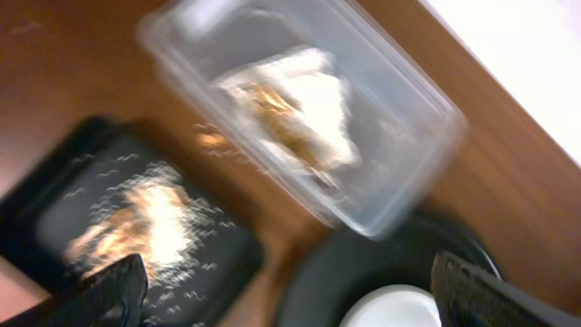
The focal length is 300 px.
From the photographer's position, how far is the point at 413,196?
17.18 inches

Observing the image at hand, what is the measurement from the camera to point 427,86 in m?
0.433

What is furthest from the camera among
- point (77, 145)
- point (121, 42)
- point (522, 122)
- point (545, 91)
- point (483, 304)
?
point (522, 122)

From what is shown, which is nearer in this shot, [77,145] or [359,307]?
[77,145]

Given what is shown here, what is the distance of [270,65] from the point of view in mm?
402

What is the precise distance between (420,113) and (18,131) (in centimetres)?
51.5

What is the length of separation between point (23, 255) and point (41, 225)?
0.123ft

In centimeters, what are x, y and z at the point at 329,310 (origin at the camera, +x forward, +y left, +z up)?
(39.6, -5.1, -19.6)

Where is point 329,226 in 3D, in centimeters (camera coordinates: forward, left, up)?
(40.5, -5.1, -8.5)

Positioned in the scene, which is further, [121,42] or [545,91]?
[545,91]

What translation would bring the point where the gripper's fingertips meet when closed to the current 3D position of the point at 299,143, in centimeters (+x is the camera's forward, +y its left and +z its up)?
(28.4, -1.0, 6.1)

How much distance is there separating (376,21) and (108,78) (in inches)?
15.30

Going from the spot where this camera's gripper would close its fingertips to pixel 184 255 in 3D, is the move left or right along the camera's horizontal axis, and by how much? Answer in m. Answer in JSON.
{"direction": "left", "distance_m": 0.134}

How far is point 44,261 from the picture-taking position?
13.51 inches

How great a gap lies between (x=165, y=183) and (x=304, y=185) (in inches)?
7.05

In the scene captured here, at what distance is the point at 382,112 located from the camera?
0.432 metres

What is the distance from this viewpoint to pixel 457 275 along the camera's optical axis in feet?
0.267

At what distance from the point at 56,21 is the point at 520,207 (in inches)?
28.25

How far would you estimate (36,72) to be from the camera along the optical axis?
36.0 centimetres

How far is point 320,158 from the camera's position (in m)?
0.394

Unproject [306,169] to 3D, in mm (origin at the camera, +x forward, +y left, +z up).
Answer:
(390, -19, -6)

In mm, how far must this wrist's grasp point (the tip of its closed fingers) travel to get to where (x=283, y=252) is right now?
311

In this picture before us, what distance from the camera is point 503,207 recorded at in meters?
0.463

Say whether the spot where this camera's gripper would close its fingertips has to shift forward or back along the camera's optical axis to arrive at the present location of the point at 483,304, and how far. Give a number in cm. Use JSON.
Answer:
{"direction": "back", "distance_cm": 2.4}

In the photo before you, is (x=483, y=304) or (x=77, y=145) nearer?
(x=483, y=304)

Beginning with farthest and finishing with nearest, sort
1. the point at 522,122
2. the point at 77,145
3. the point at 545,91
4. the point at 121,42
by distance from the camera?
1. the point at 522,122
2. the point at 545,91
3. the point at 121,42
4. the point at 77,145

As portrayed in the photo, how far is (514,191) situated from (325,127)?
13.17 inches
